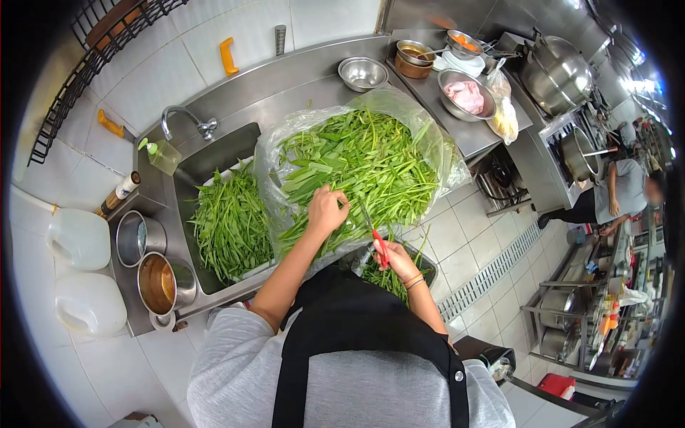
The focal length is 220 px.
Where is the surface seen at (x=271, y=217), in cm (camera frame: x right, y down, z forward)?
(-22.7, 1.0, 62.9)

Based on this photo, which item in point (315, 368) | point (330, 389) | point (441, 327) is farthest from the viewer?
point (441, 327)

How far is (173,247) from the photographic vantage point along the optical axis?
529 millimetres

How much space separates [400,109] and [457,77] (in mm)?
297

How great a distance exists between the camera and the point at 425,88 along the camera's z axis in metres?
0.727

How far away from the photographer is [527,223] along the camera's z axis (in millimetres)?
1528

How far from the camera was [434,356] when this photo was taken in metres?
0.222

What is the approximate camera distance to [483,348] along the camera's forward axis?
3.228 feet

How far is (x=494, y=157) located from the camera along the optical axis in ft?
4.647

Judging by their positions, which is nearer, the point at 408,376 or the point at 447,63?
the point at 408,376

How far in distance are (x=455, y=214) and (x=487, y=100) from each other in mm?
1045

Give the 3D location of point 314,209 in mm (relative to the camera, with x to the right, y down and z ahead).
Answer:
(-70, -11, 466)

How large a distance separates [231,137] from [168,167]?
25.2cm

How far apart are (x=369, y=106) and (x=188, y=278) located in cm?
71.9

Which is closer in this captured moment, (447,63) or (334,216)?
(334,216)

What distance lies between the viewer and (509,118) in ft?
1.881

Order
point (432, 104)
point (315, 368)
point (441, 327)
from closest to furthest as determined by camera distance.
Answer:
point (315, 368), point (441, 327), point (432, 104)

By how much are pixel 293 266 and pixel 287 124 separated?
406 millimetres

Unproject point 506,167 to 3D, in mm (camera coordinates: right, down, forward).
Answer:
(1287, -382, 1401)

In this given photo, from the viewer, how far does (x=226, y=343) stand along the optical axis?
0.207 metres

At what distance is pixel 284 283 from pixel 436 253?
1267mm

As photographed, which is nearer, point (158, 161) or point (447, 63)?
point (158, 161)

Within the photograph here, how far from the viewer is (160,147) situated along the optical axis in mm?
472
